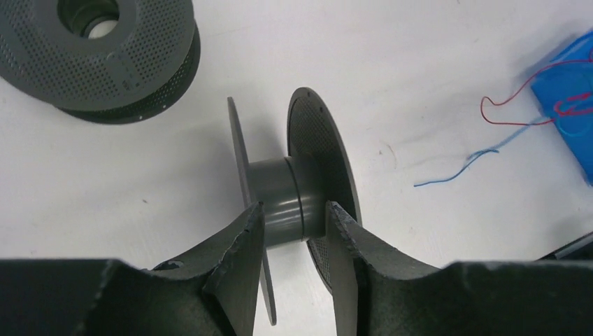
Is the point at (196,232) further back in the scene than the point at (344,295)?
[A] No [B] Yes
[B]
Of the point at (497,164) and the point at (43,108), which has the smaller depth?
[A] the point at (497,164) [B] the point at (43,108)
[B]
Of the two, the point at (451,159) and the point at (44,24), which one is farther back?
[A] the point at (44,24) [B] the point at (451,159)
[B]
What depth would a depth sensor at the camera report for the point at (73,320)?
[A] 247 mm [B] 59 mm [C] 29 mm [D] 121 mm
[C]
